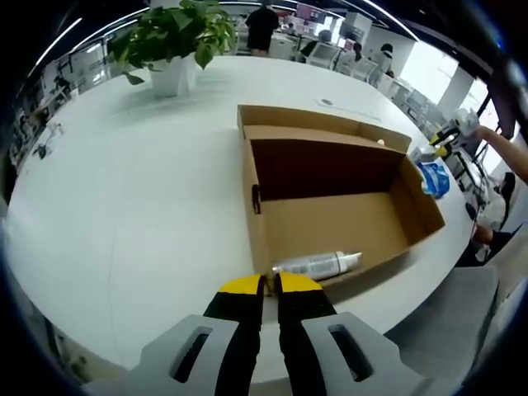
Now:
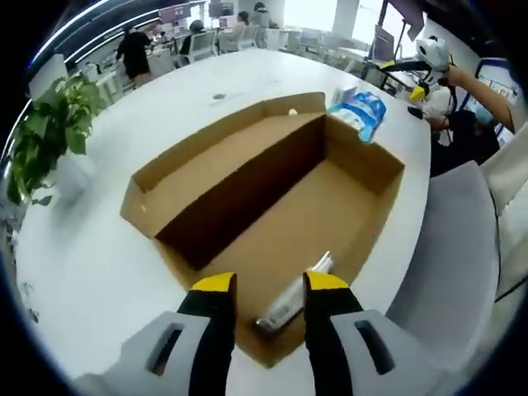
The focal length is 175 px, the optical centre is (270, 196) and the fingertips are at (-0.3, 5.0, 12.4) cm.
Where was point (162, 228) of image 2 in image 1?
[258, 138]
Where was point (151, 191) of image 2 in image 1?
[250, 126]
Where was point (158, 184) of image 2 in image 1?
[258, 125]
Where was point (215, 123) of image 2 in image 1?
[319, 114]
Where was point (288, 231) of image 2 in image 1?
[335, 219]
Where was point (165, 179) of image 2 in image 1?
[265, 126]
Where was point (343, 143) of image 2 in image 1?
[407, 183]
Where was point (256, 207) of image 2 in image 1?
[320, 187]
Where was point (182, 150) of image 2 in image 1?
[287, 115]
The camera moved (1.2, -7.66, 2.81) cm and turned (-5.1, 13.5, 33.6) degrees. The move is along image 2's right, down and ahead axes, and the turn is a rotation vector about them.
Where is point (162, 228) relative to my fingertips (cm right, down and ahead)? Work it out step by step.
Match in image 1: (258, 138)
Lens distortion: too large to triangulate
Depth by eye ~ 13.7 cm
Right of the camera ~ -9.9 cm
Down from the camera ~ 2.9 cm
From the fingertips = (right, down, depth) - fingertips = (-9.9, 2.9, 13.7) - (-0.3, 5.0, 12.4) = (-9.6, -2.1, 1.3) cm
Between the fingers? no
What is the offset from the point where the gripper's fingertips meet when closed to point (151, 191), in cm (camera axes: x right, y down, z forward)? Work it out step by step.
Match in image 1: (250, 126)
Lens distortion: noticeable, but triangulation still works here
Corrected for the turn = (250, 126) rotated by (5.1, -13.5, -33.6) degrees = (161, 140)
Parallax in y = 140 - 191 = -51 px
Pixels from centre = 140 - 196 = -56 px
Depth = (focal length * move down - pixels from centre * move ahead) / parallax = (175 * (-7.66) - (-56) * 2.81) / (-51) = (-1340.5 - (-157.36)) / (-51) = -1183.14 / (-51) = 23.2 cm
Right of the camera ~ -19.1 cm
Down from the camera ~ -0.7 cm
From the fingertips = (right, down, depth) - fingertips = (-19.1, -0.7, 23.2) - (-0.3, 5.0, 12.4) = (-18.8, -5.7, 10.8) cm
Between the fingers? no
